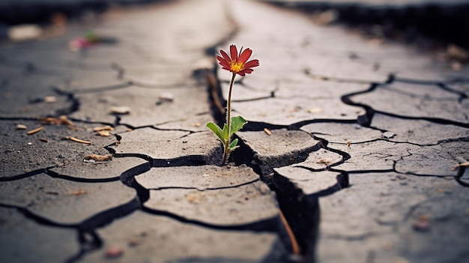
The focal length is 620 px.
A ruler laid along the small plant at 232,121 would read about 3.6 inches.
Looking through the camera, the small plant at 232,121 is about 19.2 inches away.
